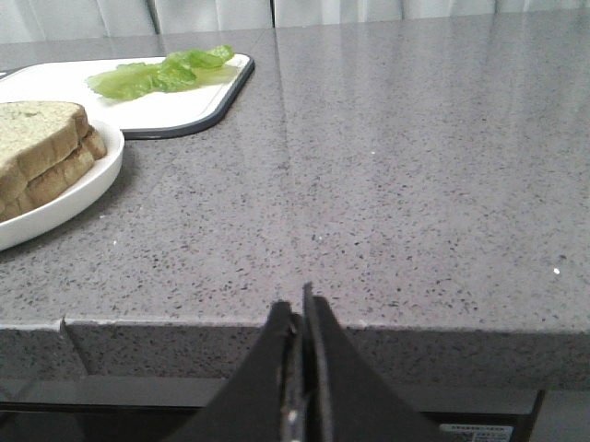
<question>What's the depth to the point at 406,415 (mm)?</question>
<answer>66 mm, roughly.</answer>
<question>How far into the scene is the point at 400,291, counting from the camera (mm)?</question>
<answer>Roughly 206 mm.</answer>
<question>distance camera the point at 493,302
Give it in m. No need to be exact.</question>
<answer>Estimated at 0.20 m.</answer>
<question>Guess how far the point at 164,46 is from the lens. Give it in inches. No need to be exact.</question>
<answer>27 in from the camera.</answer>
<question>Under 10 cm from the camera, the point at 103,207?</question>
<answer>no</answer>
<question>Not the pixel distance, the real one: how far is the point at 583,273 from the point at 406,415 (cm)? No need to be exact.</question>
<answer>Looks like 18 cm.</answer>
